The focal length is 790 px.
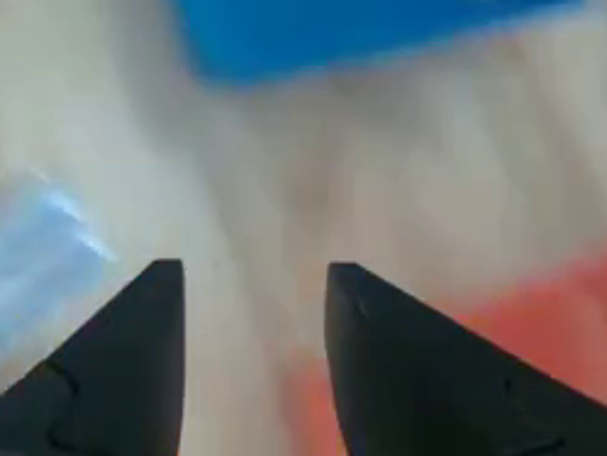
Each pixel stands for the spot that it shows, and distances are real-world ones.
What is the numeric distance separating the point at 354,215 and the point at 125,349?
24.9 centimetres

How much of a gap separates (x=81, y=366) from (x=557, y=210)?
31.8 cm

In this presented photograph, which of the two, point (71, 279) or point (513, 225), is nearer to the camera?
point (71, 279)

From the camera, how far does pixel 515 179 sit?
1.174ft

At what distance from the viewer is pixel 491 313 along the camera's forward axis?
33.8 centimetres

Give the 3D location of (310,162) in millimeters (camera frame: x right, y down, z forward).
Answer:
(2, -27, 320)

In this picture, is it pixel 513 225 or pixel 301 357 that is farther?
pixel 513 225

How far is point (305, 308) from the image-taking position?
0.306 meters

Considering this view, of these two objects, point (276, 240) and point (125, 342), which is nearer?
point (125, 342)

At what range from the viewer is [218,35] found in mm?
281

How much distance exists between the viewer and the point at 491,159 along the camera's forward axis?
0.355 meters

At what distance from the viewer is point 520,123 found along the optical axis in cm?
36.6

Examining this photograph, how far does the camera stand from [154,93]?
299 millimetres

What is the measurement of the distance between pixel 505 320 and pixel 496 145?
7.5 centimetres

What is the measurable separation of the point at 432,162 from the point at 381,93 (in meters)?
0.036

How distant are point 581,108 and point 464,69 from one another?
0.062 metres

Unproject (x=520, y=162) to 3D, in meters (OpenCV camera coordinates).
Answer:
(0.093, -0.030, 0.361)

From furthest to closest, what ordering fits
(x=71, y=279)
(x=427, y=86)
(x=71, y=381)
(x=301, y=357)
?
(x=427, y=86) → (x=301, y=357) → (x=71, y=279) → (x=71, y=381)

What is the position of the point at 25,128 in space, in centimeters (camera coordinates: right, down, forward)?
(-10.1, -3.6, 27.6)

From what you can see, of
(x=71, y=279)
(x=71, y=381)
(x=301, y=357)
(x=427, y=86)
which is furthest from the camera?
(x=427, y=86)

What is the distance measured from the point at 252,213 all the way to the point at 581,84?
17.9 cm

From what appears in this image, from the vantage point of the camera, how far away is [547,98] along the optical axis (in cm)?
37.5

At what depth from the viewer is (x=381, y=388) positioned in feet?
0.288
